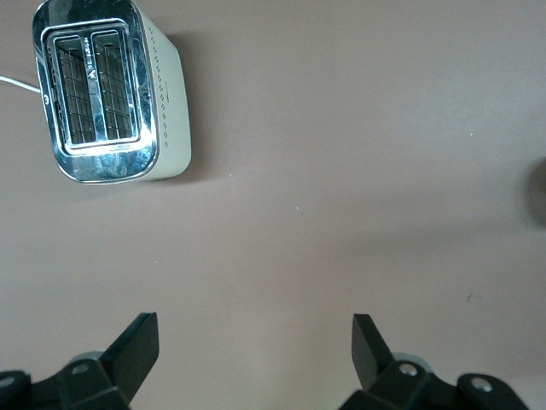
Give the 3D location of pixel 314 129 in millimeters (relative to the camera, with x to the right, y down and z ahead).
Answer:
(71, -146, 608)

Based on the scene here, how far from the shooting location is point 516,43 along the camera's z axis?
1.888 feet

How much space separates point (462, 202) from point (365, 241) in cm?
19.3

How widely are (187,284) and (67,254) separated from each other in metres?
0.249

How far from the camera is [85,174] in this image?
18.07 inches

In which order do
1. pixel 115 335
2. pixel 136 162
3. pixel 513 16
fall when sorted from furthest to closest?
pixel 115 335 > pixel 513 16 > pixel 136 162

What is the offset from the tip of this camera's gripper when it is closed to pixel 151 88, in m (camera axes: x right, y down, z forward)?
(-0.159, -0.226, 0.283)

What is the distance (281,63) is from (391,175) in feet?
0.941

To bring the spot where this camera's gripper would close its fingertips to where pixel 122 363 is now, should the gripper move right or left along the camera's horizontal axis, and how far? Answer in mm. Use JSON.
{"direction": "left", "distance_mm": 45}

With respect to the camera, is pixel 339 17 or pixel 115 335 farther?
pixel 115 335

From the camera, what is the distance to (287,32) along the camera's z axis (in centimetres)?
58.9

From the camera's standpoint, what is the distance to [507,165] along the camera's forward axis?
601mm

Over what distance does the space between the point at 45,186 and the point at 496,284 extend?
896mm

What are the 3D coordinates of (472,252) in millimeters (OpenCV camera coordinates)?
(373, 83, 624)

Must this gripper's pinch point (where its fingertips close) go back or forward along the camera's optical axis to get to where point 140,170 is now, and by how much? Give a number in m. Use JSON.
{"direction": "forward", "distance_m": 0.293}

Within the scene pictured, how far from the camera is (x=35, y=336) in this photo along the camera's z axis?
0.683 meters

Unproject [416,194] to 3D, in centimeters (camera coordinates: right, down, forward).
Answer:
(26.3, -2.7, 61.5)

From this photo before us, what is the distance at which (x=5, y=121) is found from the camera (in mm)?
629

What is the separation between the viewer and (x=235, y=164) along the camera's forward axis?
622mm

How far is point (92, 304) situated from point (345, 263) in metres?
0.517

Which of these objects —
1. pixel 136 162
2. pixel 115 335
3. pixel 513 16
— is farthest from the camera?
pixel 115 335

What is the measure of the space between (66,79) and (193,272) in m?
0.386

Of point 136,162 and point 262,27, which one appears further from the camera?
point 262,27

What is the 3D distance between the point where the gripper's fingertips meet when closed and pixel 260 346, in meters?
0.545

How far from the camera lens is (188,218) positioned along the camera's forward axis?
2.094 ft

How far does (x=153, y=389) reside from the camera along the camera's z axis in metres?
0.687

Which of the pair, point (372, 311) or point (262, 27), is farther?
point (372, 311)
